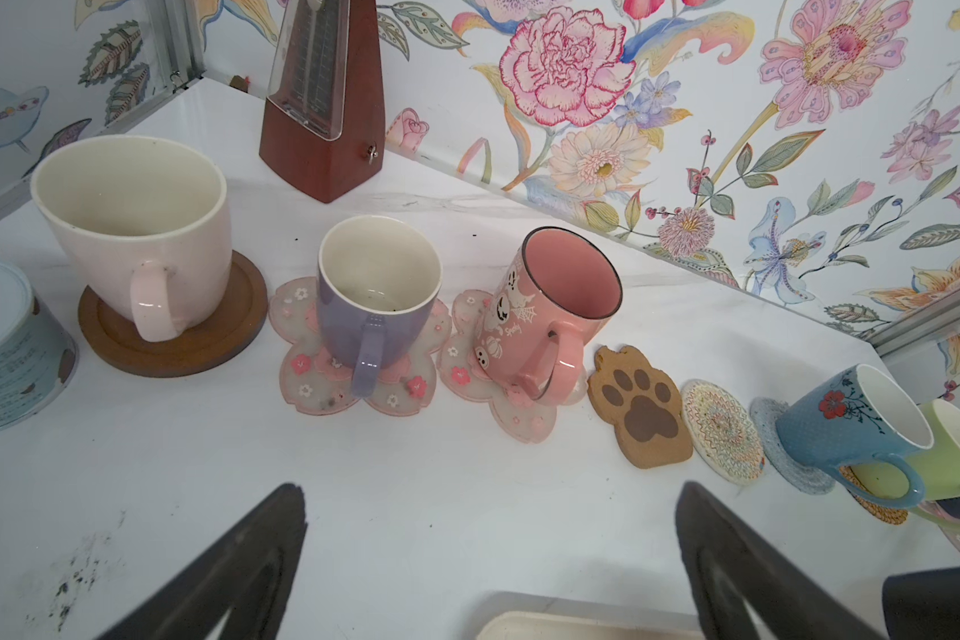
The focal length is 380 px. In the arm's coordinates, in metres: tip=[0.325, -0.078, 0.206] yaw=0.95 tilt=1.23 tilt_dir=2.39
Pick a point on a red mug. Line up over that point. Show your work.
Red mug: at (528, 322)
Where the gripper would land: (371, 602)
Gap right in the image ≈ 0.073 m
Gap up in the image ≈ 0.149 m
Image right, in the arm's axes = (cos(yaw), sin(yaw)) = (cos(0.95), sin(0.95)) = (0.582, 0.813)
Image up, in the arm's axes = (-sin(yaw), cos(yaw)) = (-0.813, 0.582)
Move = gap right × image right + gap up × image up = 0.073 × (0.582, 0.813) + 0.149 × (-0.813, 0.582) = (-0.079, 0.146) m
Goal = tip + move = (0.325, -0.078) + (-0.079, 0.146) = (0.246, 0.068) m
Distance to move = √((-0.079)² + 0.146²) = 0.166 m
Lined up to begin with (within 0.02 m)? 0.166 ≥ 0.02, so no
